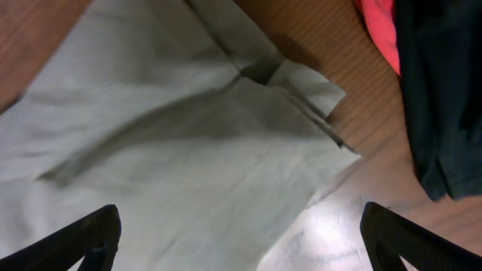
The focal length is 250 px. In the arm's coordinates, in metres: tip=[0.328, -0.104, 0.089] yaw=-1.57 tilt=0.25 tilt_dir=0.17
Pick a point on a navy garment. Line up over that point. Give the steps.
Navy garment: at (439, 23)
Where the gripper would land: (244, 158)
Error right in the image ≈ 0.120 m
Error up in the image ≈ 0.092 m
Image right, in the arm's axes = (cos(yaw), sin(yaw)) = (cos(-1.57), sin(-1.57)) = (0.001, -1.000)
Image up, in the arm's axes = (-sin(yaw), cos(yaw)) = (1.000, 0.001)
Move = error right × image right + error up × image up = 0.120 × (0.001, -1.000) + 0.092 × (1.000, 0.001) = (0.092, -0.120) m
Goal = tip + move = (0.328, -0.104) + (0.092, -0.120) = (0.420, -0.224) m
Distance to move = √(0.092² + (-0.120)²) = 0.151 m
Lined up to begin with (within 0.02 m)? 0.151 ≥ 0.02, so no
